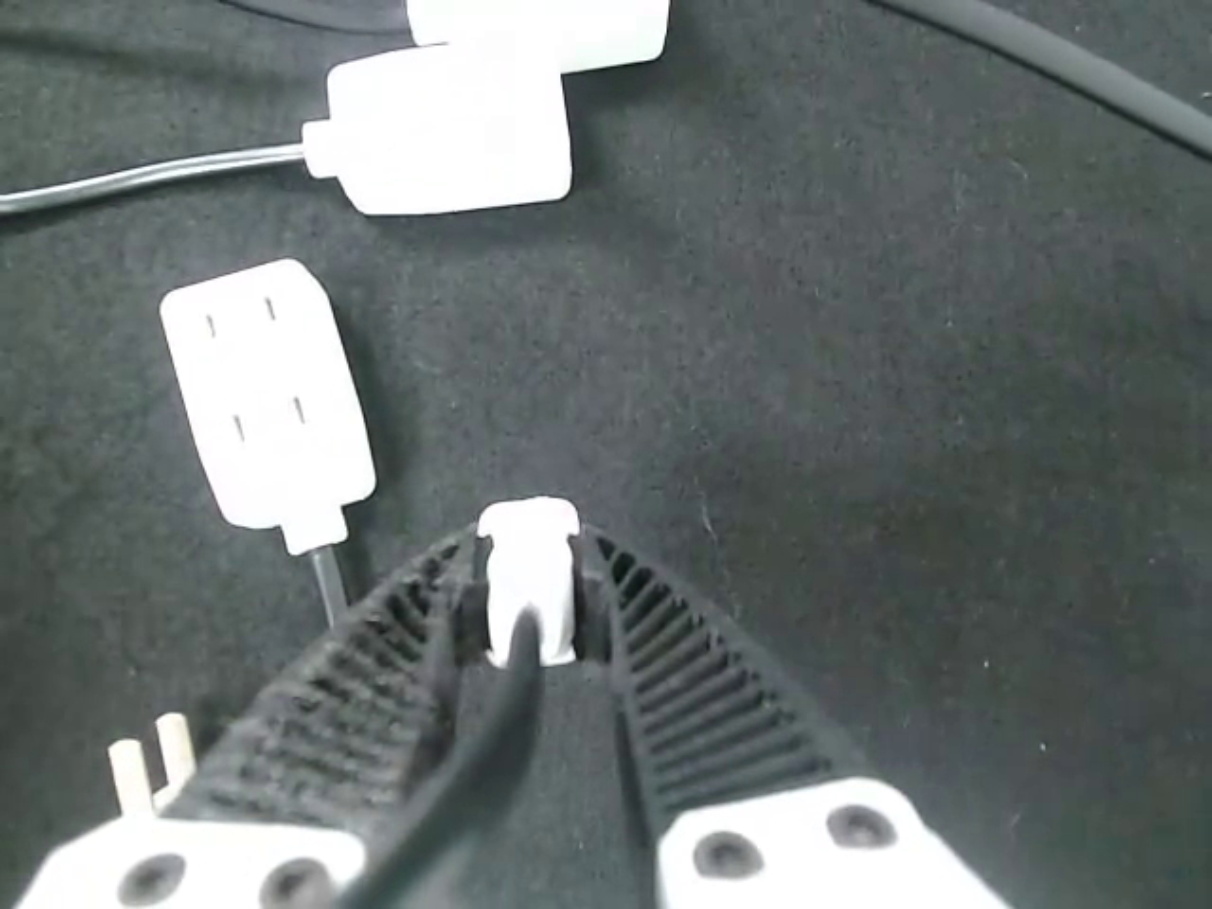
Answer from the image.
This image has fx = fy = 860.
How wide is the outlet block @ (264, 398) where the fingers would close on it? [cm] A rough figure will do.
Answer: It measures about 3 cm.
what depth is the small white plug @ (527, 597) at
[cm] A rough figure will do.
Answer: Estimated at 12 cm.
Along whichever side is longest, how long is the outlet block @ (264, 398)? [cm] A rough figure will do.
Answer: Estimated 6 cm.
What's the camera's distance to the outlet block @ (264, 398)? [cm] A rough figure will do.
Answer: Somewhere near 17 cm.
